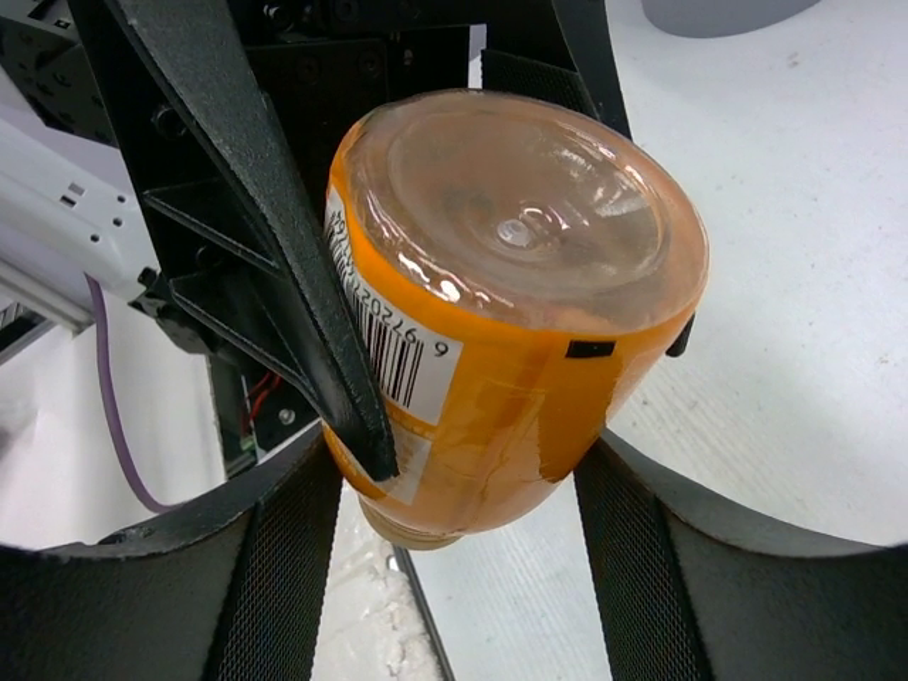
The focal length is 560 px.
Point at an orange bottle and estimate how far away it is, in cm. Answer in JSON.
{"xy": [521, 258], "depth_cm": 8.1}
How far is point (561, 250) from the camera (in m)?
0.08
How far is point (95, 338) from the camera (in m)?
0.69
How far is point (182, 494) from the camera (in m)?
0.49
